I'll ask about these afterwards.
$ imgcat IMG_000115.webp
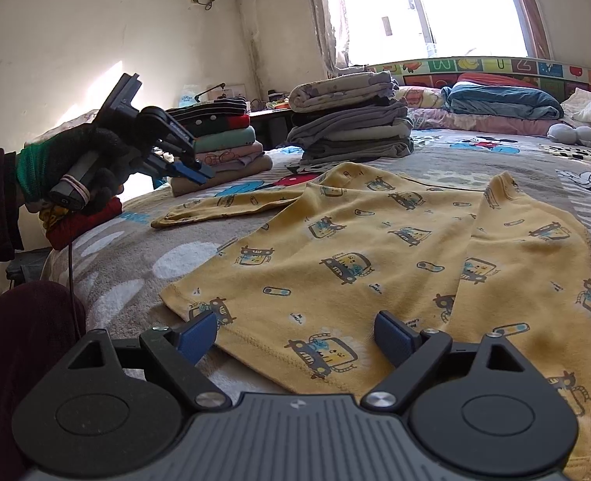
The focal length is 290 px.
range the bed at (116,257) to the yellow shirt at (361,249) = 29.6 centimeters
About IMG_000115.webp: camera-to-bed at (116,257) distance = 31.9 centimeters
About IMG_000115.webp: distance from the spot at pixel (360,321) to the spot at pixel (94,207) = 27.1 centimeters
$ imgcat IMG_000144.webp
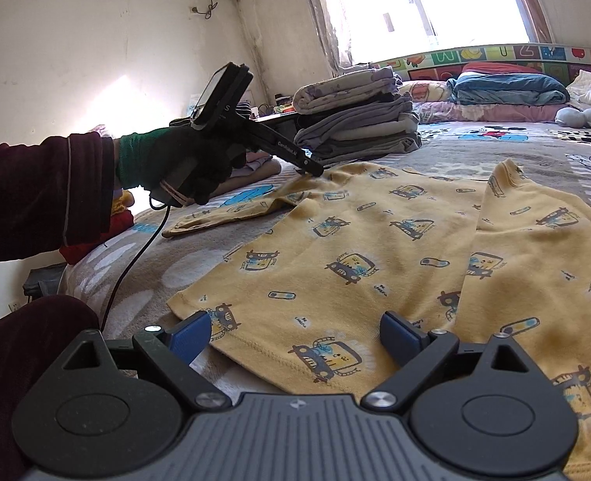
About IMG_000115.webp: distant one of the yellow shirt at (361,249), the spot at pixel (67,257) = The spot at pixel (67,257)
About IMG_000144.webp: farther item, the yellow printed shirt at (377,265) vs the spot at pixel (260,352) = The yellow printed shirt at (377,265)
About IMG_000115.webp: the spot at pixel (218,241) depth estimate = 29.5 centimeters
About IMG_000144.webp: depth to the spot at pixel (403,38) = 147.8 centimeters
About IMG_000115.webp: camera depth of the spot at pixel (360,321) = 14.9 centimeters
